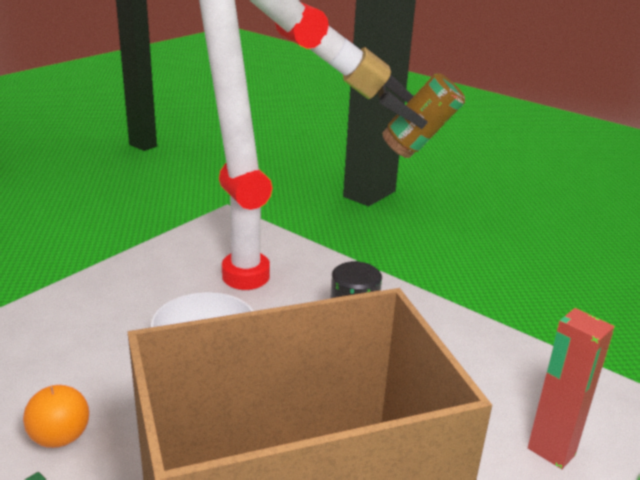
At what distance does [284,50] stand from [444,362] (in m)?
5.61

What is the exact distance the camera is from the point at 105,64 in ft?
17.90

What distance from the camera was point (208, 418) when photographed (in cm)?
79.9

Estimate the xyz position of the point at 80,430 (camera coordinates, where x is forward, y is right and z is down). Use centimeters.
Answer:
(85.7, -28.6, 22.7)

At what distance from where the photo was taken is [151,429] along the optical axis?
1.976ft

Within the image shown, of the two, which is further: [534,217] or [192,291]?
[534,217]

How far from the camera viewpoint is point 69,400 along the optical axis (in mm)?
850

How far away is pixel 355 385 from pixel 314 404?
5.3 cm

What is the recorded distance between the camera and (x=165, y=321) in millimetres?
1048

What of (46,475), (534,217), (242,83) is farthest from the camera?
(534,217)

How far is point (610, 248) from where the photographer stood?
10.760ft

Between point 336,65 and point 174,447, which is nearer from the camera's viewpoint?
point 174,447

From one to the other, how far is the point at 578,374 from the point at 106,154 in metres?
3.53

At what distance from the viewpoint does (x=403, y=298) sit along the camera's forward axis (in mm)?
792

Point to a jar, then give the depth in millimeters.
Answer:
(428, 107), 1207 millimeters

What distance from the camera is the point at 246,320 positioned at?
0.75 meters

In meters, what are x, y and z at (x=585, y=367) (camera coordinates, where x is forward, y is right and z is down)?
(0.802, 0.297, 0.143)

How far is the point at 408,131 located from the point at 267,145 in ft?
9.87
